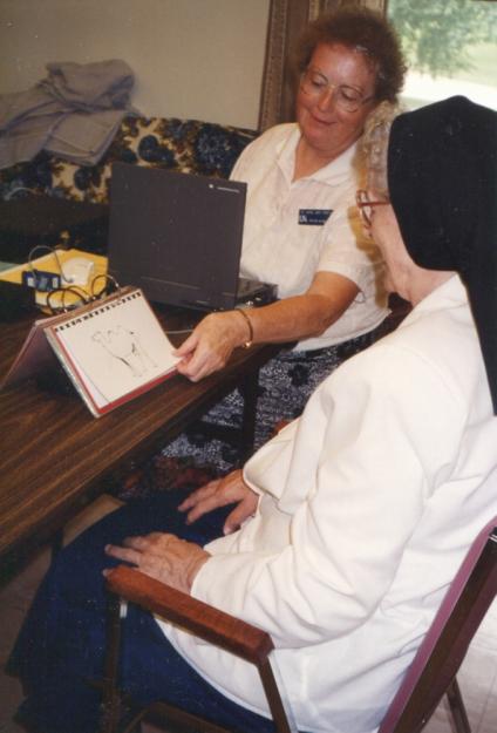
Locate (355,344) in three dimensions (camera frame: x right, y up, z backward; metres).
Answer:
(0.31, 0.06, -2.07)

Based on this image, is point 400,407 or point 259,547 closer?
point 400,407

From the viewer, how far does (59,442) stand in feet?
3.86

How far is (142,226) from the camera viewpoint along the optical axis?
5.18ft

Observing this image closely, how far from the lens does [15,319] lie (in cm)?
160

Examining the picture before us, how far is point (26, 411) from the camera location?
1.25 metres

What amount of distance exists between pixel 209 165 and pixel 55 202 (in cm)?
83

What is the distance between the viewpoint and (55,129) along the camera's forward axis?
10.7 ft

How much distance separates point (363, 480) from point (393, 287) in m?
0.38

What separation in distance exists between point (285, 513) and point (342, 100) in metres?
1.23

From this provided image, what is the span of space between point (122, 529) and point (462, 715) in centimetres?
73

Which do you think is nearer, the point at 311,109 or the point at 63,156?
the point at 311,109

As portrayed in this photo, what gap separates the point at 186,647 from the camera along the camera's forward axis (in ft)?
3.66

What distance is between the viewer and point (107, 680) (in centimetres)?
108

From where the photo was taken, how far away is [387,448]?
86cm

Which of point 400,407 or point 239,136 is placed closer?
point 400,407

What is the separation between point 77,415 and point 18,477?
209 millimetres

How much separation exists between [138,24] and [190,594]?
2992 mm

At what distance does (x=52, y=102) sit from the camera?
3326 mm

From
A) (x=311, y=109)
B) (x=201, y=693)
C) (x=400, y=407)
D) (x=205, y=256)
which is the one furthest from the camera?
(x=311, y=109)

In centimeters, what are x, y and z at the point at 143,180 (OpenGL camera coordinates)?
(-23, 40, -155)

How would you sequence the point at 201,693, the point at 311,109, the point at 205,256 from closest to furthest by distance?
the point at 201,693
the point at 205,256
the point at 311,109

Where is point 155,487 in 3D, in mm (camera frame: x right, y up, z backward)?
(-261, -339, -2018)
